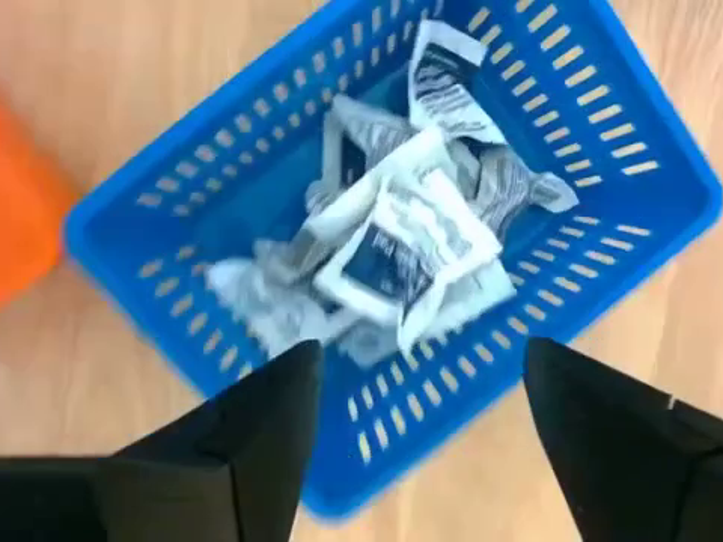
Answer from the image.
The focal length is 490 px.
<question>In the photo, is the small white packet near [448, 51] right or left of the blue bin near [202, 194]?</question>
<answer>Right.</answer>
<question>In the photo, which way is away from the small white packet near [448, 51] for the gripper, vertically speaking?</question>
<answer>Down.</answer>
<question>Quick question: up or down in the image to get the gripper away from the blue bin near [202, 194]?</question>
<answer>Down.</answer>
